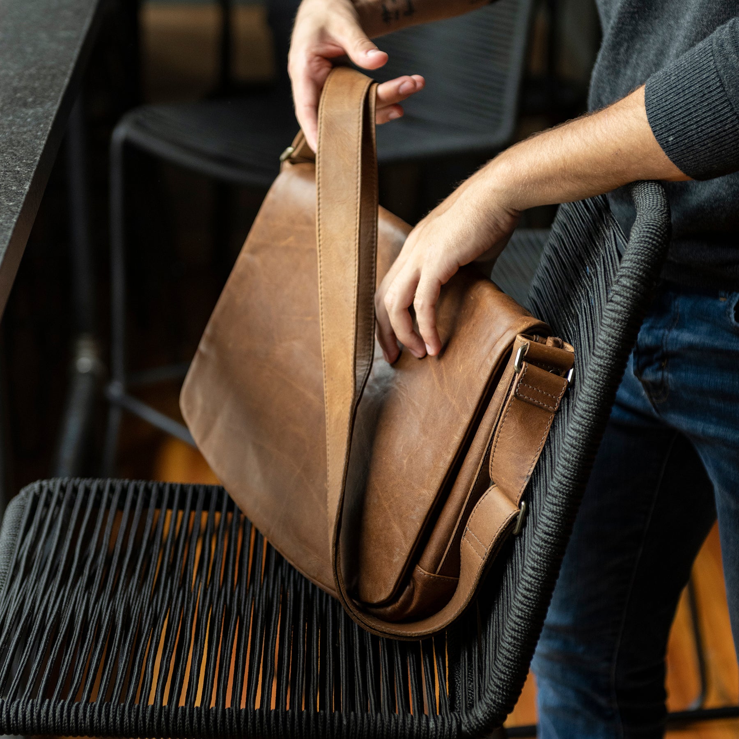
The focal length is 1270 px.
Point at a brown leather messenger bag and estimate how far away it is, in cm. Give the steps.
Position in the image: (358, 414)
Opposite edges: (327, 81), (433, 631)
Span in pixels = sqrt((433 - 327)^2 + (631 - 81)^2) = 560 px
True span: about 53.2 cm
Distance from the camera = focal length * true span / span in pixels = 1270 * 53.2 / 560 = 120.7 cm
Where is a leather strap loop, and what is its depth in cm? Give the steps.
Position in the image: (358, 351)
Opposite edges: (327, 81), (469, 599)
Span in pixels = sqrt((469 - 327)^2 + (599 - 81)^2) = 537 px
True span: about 50.6 cm
Distance from the camera = focal length * true span / span in pixels = 1270 * 50.6 / 537 = 119.7 cm
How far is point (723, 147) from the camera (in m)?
1.044
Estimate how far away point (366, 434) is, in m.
1.225
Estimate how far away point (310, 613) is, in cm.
127.5
